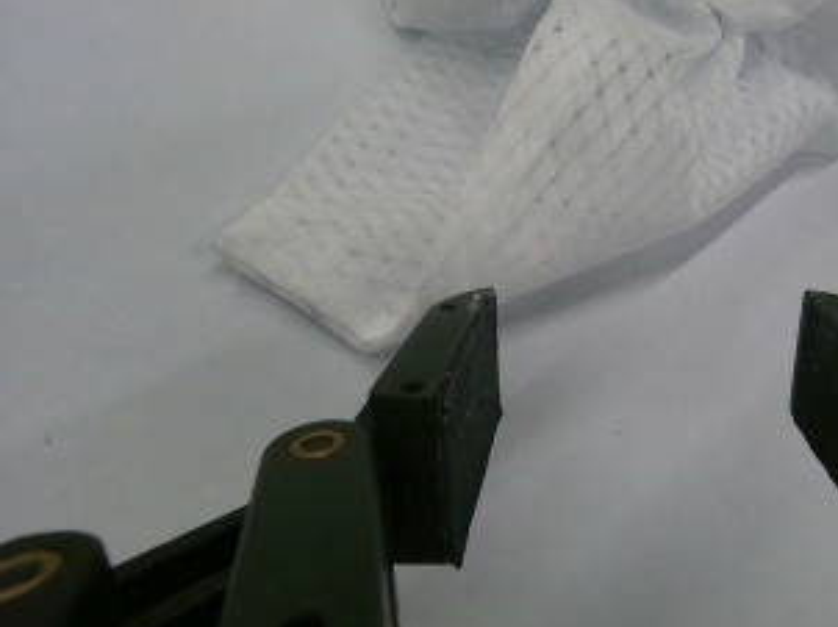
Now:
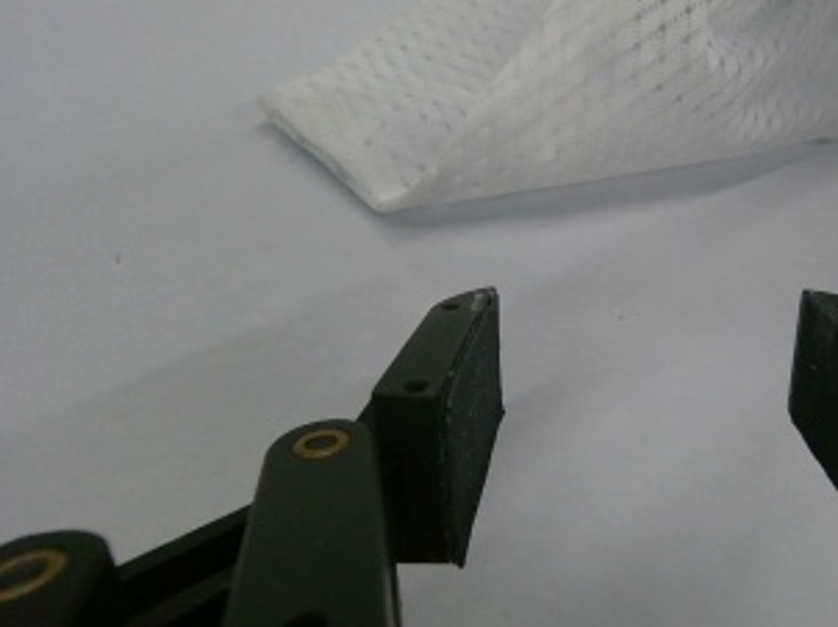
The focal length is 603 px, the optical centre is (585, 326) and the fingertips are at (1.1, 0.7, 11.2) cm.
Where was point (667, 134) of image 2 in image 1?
[659, 207]
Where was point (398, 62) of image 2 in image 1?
[347, 181]
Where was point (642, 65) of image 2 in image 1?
[616, 141]
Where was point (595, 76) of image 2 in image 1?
[569, 164]
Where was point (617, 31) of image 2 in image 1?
[582, 113]
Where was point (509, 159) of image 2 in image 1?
[493, 276]
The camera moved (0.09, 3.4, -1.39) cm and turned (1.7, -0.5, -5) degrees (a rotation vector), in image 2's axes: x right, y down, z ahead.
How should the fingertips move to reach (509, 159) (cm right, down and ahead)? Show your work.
Match in image 1: (493, 276)
Lens distortion: small
Without the rotation = (493, 276) rotated by (-1.7, 0.5, 5) degrees = (502, 286)
Shift in y = 286 − 159 = 127 px
Pixels from centre = 286 − 326 = -40 px
Depth = (focal length × move down − pixels from centre × move ahead) ÷ shift = (603 × 3.4 − (-40) × (-1.39)) ÷ 127 = (2050.2 − 55.6) ÷ 127 = 1994.6 ÷ 127 = 15.7 cm
Right of the camera = (x − centre x) × depth ÷ focal length = (509 − 585) × 15.7 ÷ 603 = -2.0 cm
Down from the camera = (y − centre y) × depth ÷ focal length = (159 − 326) × 15.7 ÷ 603 = -4.3 cm
From the fingertips = (right, down, depth) − fingertips = (-2.0, -4.3, 15.7) − (1.1, 0.7, 11.2) = (-3.1, -5.0, 4.5) cm
Between the fingers? no
